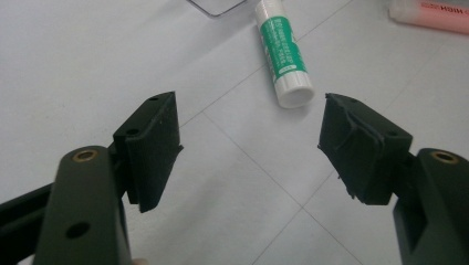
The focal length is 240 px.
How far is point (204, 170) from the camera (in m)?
0.15
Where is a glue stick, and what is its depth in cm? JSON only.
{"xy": [292, 83], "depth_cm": 15.9}
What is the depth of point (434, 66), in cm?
20.4
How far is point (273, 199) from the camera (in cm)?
14.5
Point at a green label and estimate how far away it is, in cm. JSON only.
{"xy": [280, 46], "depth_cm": 17.4}
